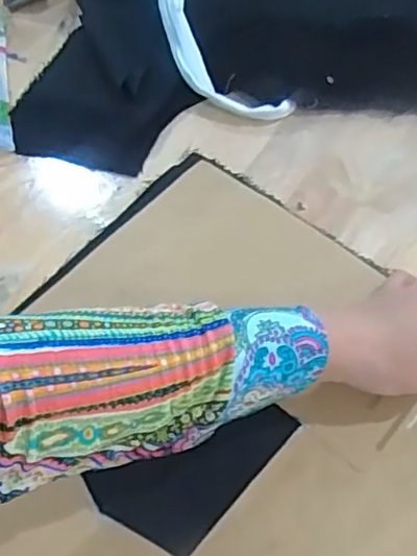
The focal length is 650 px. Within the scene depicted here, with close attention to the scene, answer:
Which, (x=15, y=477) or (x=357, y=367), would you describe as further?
(x=357, y=367)

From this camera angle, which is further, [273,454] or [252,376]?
[273,454]

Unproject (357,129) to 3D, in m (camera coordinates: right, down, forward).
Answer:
(0.130, -0.130, 0.572)

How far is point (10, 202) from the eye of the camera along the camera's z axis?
22.30 inches

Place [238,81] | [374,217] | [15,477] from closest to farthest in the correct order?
[15,477]
[374,217]
[238,81]

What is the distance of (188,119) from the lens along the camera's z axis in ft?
1.964

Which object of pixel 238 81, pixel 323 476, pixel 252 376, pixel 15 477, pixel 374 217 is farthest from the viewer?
pixel 238 81

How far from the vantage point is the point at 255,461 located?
1.348ft

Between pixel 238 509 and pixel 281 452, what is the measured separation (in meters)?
0.044

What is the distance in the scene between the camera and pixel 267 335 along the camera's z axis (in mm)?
366

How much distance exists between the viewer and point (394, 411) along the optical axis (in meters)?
0.427

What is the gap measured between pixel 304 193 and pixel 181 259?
0.120 metres

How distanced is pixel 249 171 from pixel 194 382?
0.257m

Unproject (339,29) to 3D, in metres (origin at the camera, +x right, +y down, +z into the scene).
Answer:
(0.118, -0.224, 0.584)

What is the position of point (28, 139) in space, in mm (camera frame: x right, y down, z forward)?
(-165, -127, 590)

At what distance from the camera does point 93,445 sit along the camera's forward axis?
331 millimetres

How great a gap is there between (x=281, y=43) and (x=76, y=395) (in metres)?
0.401

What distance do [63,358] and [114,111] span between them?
32.2 centimetres

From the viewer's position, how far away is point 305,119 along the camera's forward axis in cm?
58.7

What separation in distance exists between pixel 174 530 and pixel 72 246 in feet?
0.787

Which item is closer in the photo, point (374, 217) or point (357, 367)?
point (357, 367)

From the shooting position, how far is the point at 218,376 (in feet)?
1.154

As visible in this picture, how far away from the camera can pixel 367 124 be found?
575mm
